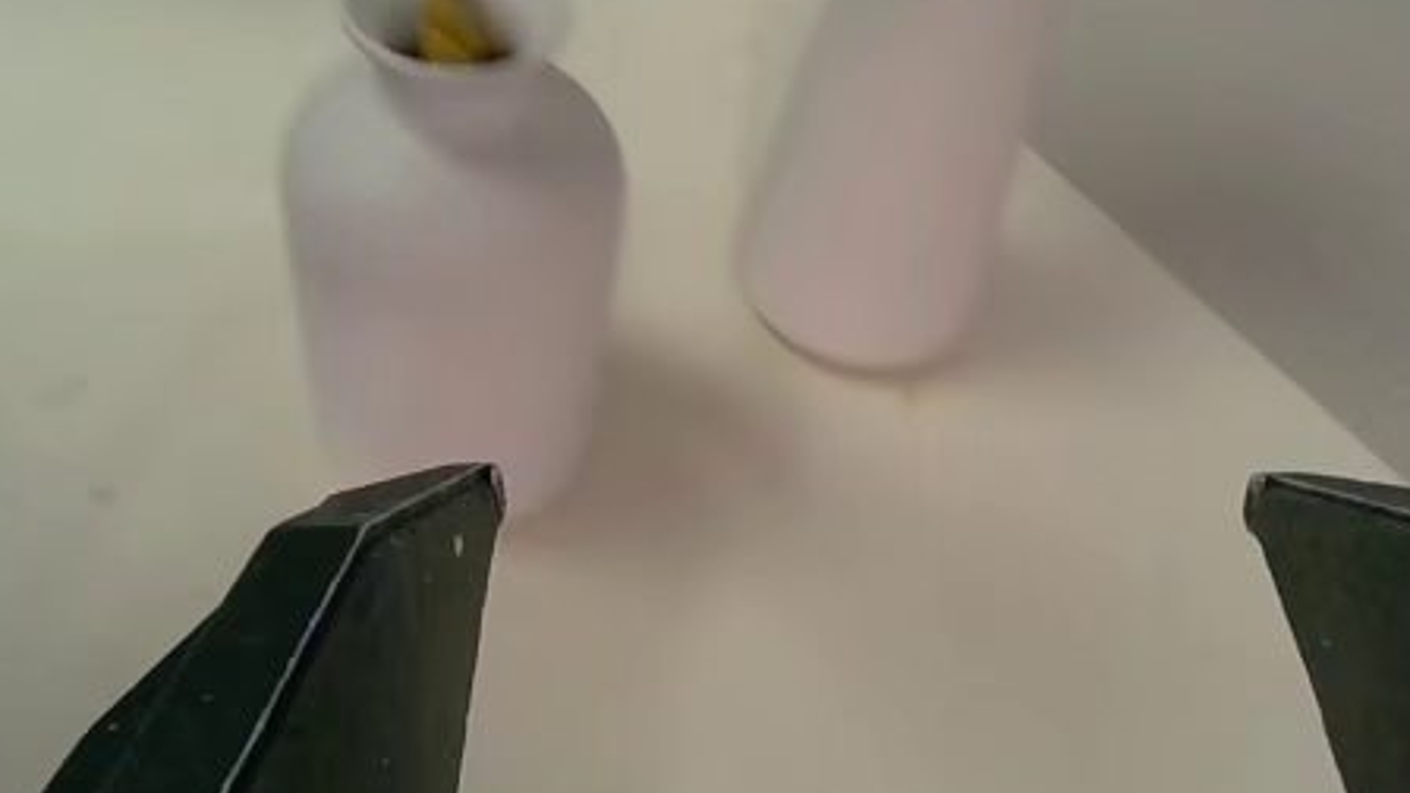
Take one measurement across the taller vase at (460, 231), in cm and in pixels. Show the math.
True size ~ 7.3 cm
Edges: (283, 204), (616, 255)
Size in pixels = sqrt((616 - 283)**2 + (255 - 204)**2) = 337 px
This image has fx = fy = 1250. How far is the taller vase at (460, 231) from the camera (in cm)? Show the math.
Distance = focal length * true size / size in pixels = 1250 * 7.3 / 337 = 27.1 cm
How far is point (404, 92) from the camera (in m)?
0.251
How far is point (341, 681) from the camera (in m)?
0.069
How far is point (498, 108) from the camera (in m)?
0.252
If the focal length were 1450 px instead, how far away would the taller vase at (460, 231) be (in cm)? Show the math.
Distance = focal length * true size / size in pixels = 1450 * 7.3 / 337 = 31.4 cm
